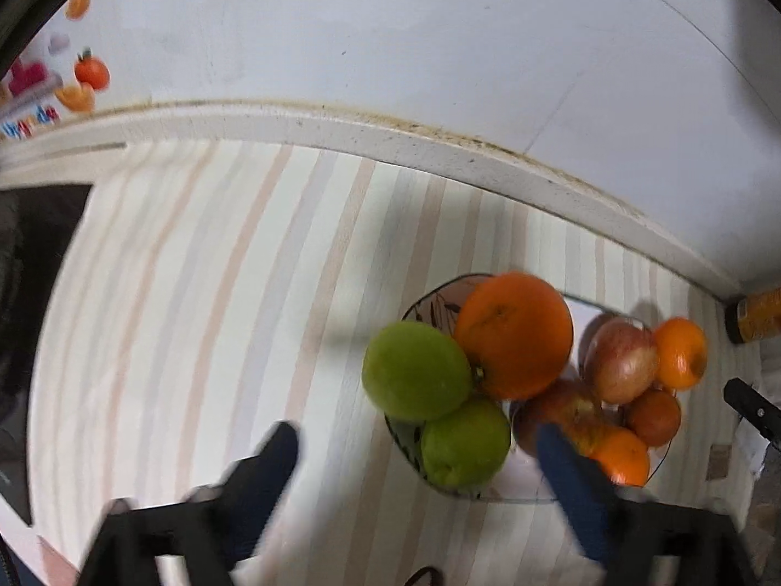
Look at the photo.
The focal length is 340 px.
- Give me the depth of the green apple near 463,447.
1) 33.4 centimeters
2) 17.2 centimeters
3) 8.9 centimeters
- 2) 17.2 centimeters
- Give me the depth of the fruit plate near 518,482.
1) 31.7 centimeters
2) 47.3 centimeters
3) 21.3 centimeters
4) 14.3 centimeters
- 3) 21.3 centimeters
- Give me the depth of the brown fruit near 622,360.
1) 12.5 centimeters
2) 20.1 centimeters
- 2) 20.1 centimeters
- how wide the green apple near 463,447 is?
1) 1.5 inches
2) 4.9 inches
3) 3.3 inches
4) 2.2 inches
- 4) 2.2 inches
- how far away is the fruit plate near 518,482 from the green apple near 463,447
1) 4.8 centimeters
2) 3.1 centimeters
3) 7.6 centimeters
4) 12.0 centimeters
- 3) 7.6 centimeters
